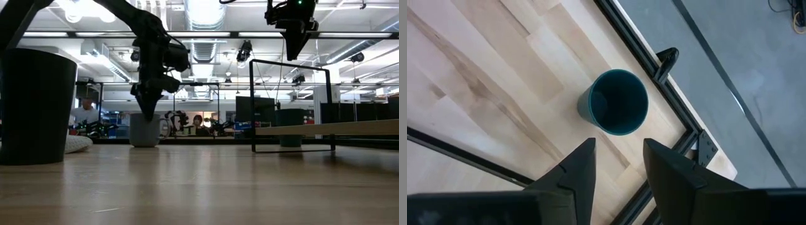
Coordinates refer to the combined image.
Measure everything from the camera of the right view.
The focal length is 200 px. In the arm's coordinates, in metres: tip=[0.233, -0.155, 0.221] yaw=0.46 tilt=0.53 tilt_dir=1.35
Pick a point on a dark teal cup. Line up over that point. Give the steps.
Dark teal cup: pixel (619, 102)
Spot straight below the gripper: (561, 129)
Offset right in the picture ≈ 0.087 m
Offset up in the picture ≈ 0.043 m
Picture right, in the arm's axes = (cos(yaw), sin(yaw)) = (cos(0.46), sin(0.46)) = (0.896, 0.444)
Picture up, in the arm's axes = (-sin(yaw), cos(yaw)) = (-0.444, 0.896)
Move = offset right × picture right + offset up × picture up = 0.087 × (0.896, 0.444) + 0.043 × (-0.444, 0.896) = (0.059, 0.077) m
Goal = tip + move = (0.233, -0.155) + (0.059, 0.077) = (0.292, -0.078) m
Distance to move = √(0.059² + 0.077²) = 0.097 m
Already lined up (within 0.02 m)? 0.097 ≥ 0.02, so no
